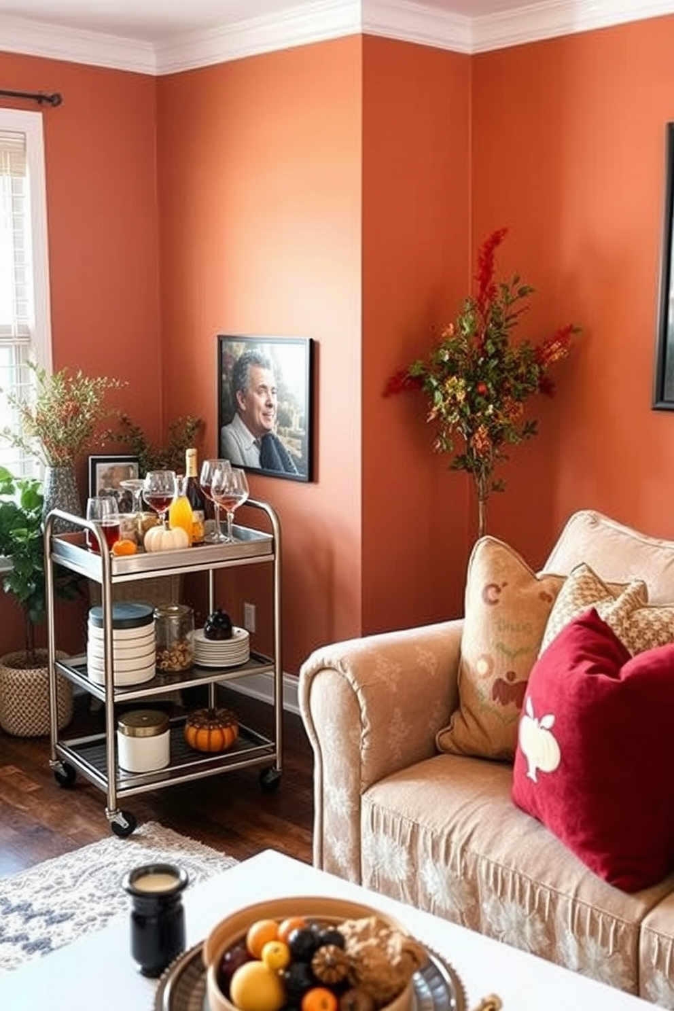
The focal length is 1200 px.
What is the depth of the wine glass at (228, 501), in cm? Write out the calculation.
Edges: (225, 468), (231, 542)
Physical size ≈ 21.8 cm
Apparent size = √((231 − 225)² + (542 − 468)²) = 74 px
Depth = focal length × physical size / apparent size = 1200 × 21.8 / 74 = 353.5 cm
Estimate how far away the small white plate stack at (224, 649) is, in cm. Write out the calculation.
Edges: (192, 647), (249, 647)
Physical size ≈ 17.5 cm
Apparent size = 249 − 192 = 57 px
Depth = focal length × physical size / apparent size = 1200 × 17.5 / 57 = 368.4 cm
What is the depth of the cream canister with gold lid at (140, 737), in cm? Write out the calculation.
Edges: (143, 708), (143, 774)
Physical size ≈ 18.9 cm
Apparent size = 774 − 708 = 66 px
Depth = focal length × physical size / apparent size = 1200 × 18.9 / 66 = 343.6 cm
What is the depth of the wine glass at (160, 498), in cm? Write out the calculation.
Edges: (170, 471), (164, 527)
Physical size ≈ 16.8 cm
Apparent size = √((170 − 164)² + (527 − 471)²) = 56 px
Depth = focal length × physical size / apparent size = 1200 × 16.8 / 56 = 360.0 cm
